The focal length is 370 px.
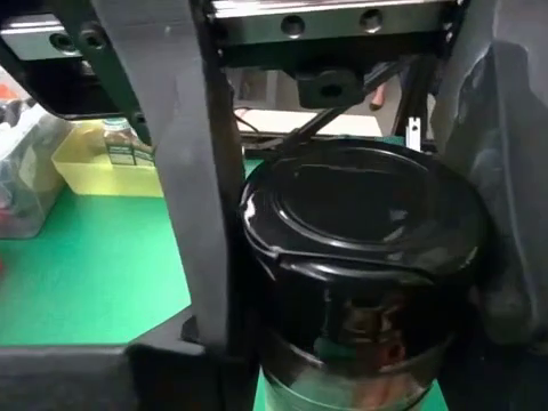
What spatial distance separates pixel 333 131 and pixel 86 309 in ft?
1.760

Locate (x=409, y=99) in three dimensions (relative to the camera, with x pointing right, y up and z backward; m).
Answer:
(0.251, 0.195, -0.665)

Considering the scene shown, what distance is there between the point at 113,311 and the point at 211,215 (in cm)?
46.4

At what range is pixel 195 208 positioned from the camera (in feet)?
0.213

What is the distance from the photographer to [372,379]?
70 millimetres

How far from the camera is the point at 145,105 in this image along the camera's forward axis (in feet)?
0.233

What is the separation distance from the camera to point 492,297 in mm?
63

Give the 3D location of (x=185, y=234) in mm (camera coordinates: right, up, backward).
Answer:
(-15, -5, -65)

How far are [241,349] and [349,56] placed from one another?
8.6 centimetres

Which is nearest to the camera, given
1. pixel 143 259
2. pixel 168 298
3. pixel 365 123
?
pixel 168 298

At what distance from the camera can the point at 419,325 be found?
63mm

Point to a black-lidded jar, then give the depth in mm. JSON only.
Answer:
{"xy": [359, 228], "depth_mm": 65}

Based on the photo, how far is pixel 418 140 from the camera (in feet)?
2.207

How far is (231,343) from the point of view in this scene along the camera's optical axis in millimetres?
64

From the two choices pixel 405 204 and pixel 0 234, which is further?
pixel 0 234

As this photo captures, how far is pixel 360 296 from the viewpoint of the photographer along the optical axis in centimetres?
5.9

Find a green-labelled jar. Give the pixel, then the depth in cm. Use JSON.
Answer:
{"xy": [119, 139], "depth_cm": 60.5}

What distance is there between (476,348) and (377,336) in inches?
0.80

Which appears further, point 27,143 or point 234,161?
point 27,143
